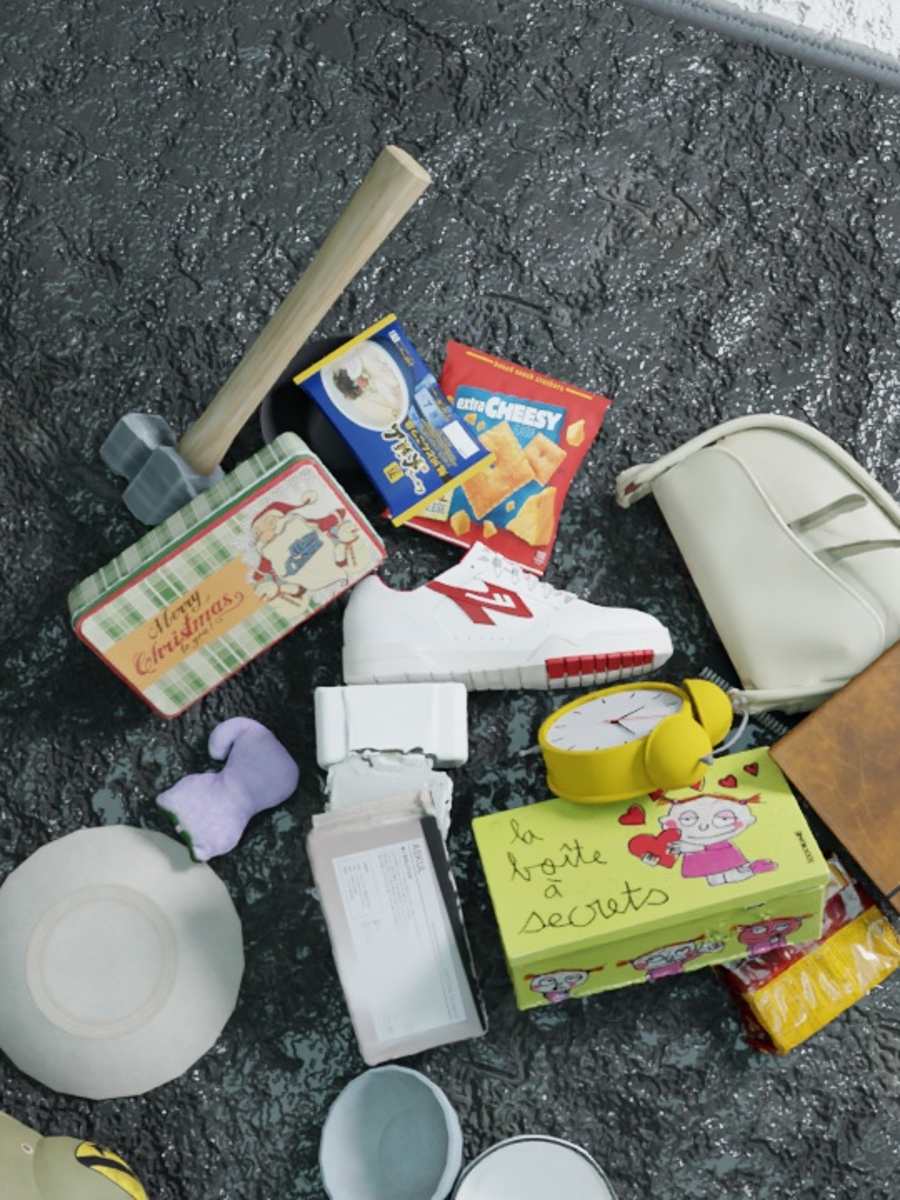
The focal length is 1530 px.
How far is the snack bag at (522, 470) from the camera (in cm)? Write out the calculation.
Edges: (530, 369), (462, 545)
True size ≈ 14.2 cm
Apparent size = √((530 − 462)² + (545 − 369)²) = 189 px
Depth = focal length × true size ÷ apparent size = 1530 × 14.2 ÷ 189 = 115.0 cm
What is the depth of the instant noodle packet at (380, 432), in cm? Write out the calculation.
Edges: (342, 345), (444, 492)
True size ≈ 13.0 cm
Apparent size = √((444 − 342)² + (492 − 345)²) = 179 px
Depth = focal length × true size ÷ apparent size = 1530 × 13.0 ÷ 179 = 111.1 cm
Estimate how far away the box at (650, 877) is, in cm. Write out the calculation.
Edges: (495, 919), (816, 838)
True size ≈ 22.7 cm
Apparent size = √((816 − 495)² + (919 − 838)²) = 331 px
Depth = focal length × true size ÷ apparent size = 1530 × 22.7 ÷ 331 = 104.9 cm
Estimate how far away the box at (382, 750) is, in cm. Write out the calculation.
Edges: (316, 757), (468, 757)
True size ≈ 10.7 cm
Apparent size = 468 − 316 = 152 px
Depth = focal length × true size ÷ apparent size = 1530 × 10.7 ÷ 152 = 107.7 cm
